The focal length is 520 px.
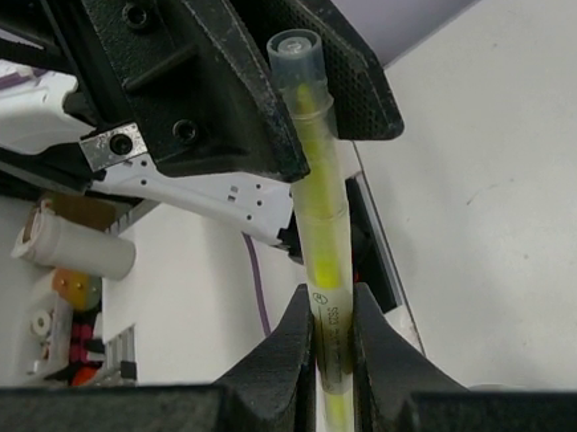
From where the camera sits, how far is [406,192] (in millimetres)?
661

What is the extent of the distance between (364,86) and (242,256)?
729mm

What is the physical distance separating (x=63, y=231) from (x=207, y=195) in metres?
0.496

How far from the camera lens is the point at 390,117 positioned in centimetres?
10.4

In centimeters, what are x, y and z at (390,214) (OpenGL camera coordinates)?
(13.3, 0.3, -66.8)

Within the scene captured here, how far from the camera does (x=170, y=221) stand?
982 millimetres

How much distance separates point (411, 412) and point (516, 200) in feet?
1.901

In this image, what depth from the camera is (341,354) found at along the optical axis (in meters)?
0.122

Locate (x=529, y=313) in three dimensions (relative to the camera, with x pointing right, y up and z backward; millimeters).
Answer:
(247, -100, -511)

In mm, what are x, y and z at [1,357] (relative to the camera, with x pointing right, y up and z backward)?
(-1281, -635, -2470)

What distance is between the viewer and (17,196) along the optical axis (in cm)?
272.2

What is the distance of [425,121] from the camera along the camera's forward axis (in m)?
0.678

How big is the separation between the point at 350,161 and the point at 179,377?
1.398 feet

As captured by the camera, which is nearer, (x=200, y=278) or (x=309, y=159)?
(x=309, y=159)

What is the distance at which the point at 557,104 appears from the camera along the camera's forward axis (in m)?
0.560

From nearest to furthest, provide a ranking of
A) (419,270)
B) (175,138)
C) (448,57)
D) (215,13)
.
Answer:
(215,13)
(175,138)
(419,270)
(448,57)

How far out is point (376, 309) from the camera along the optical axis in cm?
11.5

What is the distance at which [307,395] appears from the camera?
0.071m

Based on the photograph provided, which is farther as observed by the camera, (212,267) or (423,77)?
(212,267)

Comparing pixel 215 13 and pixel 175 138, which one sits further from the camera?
pixel 175 138

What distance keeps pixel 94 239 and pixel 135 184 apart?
51.4 centimetres

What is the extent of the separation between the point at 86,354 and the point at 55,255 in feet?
5.359

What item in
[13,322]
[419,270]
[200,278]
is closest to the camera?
[419,270]
